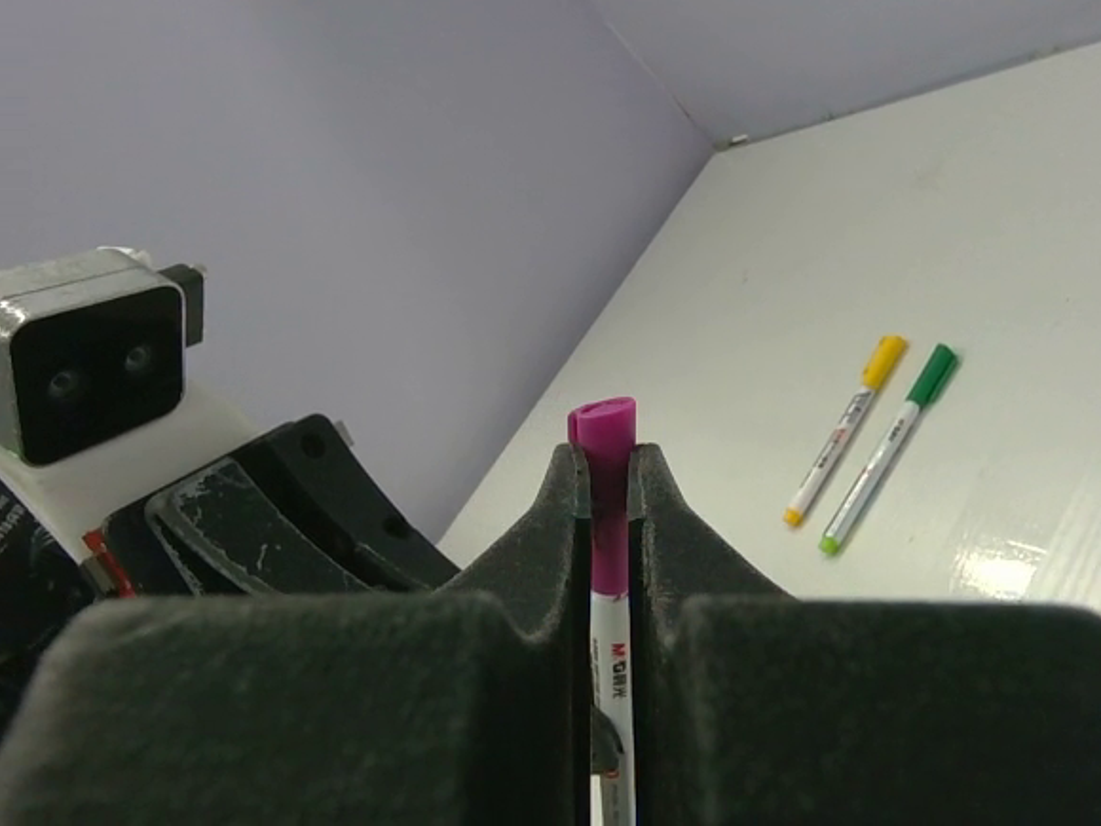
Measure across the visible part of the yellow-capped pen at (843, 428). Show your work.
Real span ≈ 14.1 cm
Edge pixels: (788, 524), (897, 337)
Span in the image = √((897 − 788)² + (524 − 337)²) = 216 px
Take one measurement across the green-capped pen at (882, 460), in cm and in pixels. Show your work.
Real span ≈ 14.2 cm
Edge pixels: (826, 553), (949, 350)
Span in the image = √((949 − 826)² + (553 − 350)²) = 237 px
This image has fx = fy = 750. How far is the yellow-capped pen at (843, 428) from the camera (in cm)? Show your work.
Distance = focal length × real span ÷ span in the image = 750 × 14.1 ÷ 216 = 49.0 cm
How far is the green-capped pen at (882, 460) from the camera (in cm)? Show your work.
Distance = focal length × real span ÷ span in the image = 750 × 14.2 ÷ 237 = 44.9 cm
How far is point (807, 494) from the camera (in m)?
0.45
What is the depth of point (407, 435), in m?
0.81
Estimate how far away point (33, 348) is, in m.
0.16
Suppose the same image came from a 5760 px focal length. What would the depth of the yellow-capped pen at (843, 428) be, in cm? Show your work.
Distance = focal length × real span ÷ span in the image = 5760 × 14.1 ÷ 216 = 376.0 cm
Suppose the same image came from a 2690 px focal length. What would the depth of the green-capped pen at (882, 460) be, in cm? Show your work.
Distance = focal length × real span ÷ span in the image = 2690 × 14.2 ÷ 237 = 161.2 cm
